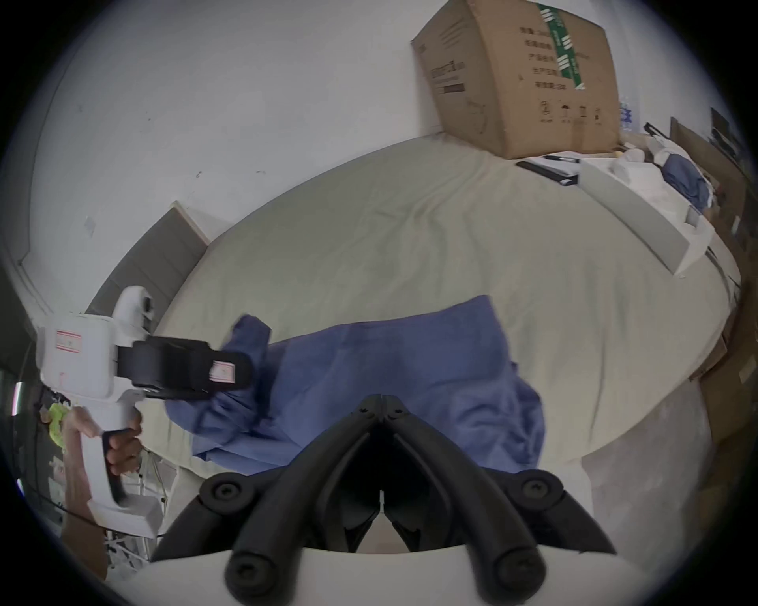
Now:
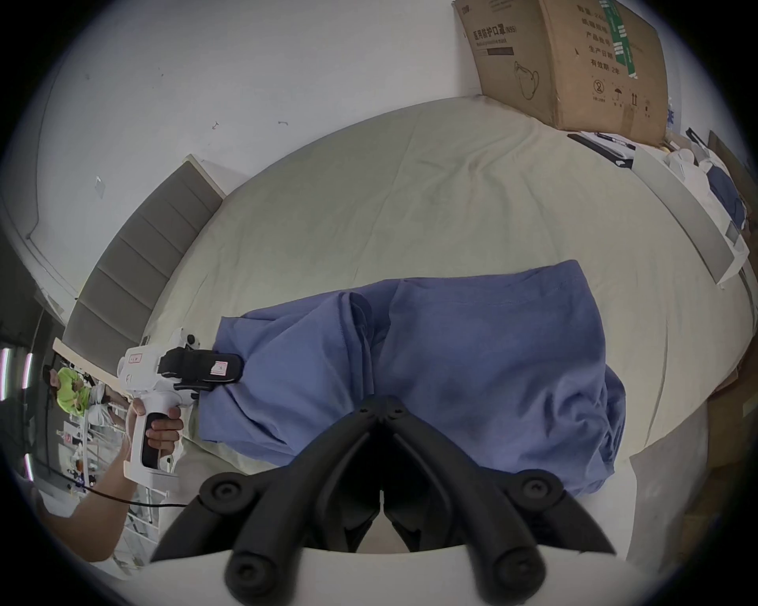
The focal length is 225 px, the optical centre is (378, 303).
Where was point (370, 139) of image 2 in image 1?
[337, 189]
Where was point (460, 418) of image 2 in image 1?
hidden
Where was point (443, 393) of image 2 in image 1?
hidden
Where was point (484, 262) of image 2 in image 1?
[419, 303]
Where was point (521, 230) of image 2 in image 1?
[454, 269]
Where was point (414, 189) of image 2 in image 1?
[368, 240]
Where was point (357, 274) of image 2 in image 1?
[318, 320]
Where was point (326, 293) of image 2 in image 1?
[294, 337]
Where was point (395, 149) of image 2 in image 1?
[357, 200]
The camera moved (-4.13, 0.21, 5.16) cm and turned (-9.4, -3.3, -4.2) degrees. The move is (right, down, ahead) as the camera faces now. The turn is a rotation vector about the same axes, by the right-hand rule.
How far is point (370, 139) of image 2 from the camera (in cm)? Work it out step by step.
Match in image 1: (337, 189)
Lens distortion: too large to triangulate
Depth by eye ≈ 55.1 cm
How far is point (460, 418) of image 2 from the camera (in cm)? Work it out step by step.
Match in image 1: hidden, so can't triangulate
Depth by eye ≈ 13.4 cm
